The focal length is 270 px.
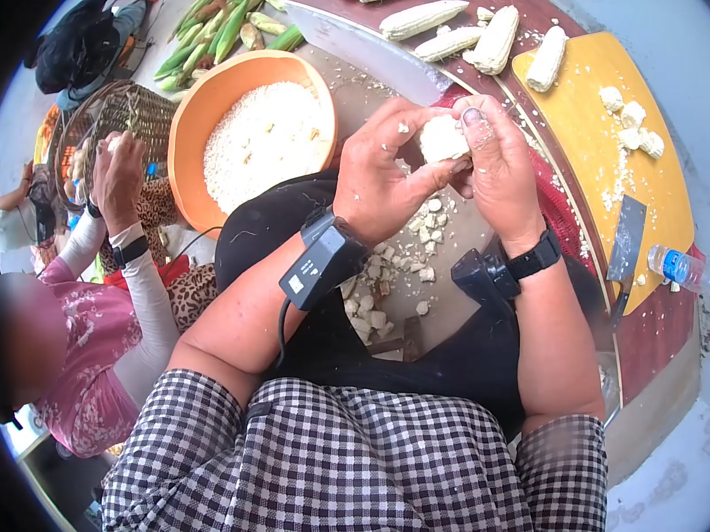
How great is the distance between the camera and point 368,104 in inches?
26.35

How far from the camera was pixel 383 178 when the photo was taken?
0.184 m

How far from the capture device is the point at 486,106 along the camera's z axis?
0.167 metres

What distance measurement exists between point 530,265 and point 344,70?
2.552ft

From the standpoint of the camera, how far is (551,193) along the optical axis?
389 mm

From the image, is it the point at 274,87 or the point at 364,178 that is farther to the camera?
the point at 274,87

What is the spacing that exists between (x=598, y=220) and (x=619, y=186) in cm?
9.9

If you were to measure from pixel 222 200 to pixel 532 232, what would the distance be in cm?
78.8

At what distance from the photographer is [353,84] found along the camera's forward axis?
0.671 m

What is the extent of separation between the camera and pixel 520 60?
32.0 cm

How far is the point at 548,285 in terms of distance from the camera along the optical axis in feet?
0.608

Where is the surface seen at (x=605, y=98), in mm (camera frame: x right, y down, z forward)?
(490, -348, 283)

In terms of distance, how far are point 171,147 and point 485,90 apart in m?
0.808

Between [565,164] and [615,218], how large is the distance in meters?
0.162

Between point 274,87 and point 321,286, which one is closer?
point 321,286

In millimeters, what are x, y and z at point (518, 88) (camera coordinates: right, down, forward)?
(288, -331, 350)

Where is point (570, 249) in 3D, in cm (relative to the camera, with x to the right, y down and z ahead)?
(43.5, -3.5, 42.5)

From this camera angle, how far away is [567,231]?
1.344 ft

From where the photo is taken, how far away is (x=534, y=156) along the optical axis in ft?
1.268

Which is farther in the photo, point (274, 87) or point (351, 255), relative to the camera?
point (274, 87)

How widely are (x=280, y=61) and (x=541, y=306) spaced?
864 mm
